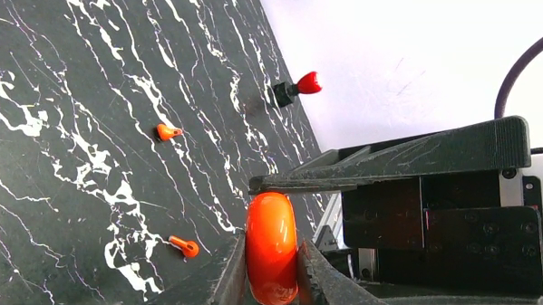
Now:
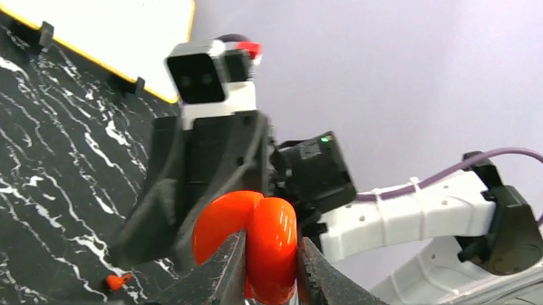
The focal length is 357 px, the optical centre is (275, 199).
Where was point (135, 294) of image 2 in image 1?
[181, 152]
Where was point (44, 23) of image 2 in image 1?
out of view
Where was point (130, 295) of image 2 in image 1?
[176, 151]
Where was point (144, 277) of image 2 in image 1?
[192, 140]
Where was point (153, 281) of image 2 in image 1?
[200, 147]
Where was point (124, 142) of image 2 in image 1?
[194, 1]
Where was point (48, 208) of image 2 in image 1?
[111, 36]
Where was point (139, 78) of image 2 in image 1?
out of view
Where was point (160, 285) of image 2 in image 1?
[206, 154]
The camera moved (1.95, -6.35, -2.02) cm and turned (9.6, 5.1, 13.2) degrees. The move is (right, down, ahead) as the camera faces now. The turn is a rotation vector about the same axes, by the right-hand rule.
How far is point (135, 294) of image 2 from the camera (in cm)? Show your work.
Match in image 1: (181, 152)
Lens distortion: small
Without the rotation = (181, 152) rotated by (-9.6, -5.1, -13.2) degrees = (145, 238)
Disparity in y = 238 - 294 = -56 px
Pixels from centre = 238 - 199 = 39 px
Depth = (focal length * move down - pixels from centre * move ahead) / disparity = (357 * (-6.35) - 39 * (-2.02)) / (-56) = (-2266.95 - (-78.78)) / (-56) = -2188.17 / (-56) = 39.1 cm
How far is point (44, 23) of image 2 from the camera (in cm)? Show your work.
Match in image 1: out of view, so can't triangulate
Depth ≈ 41.9 cm
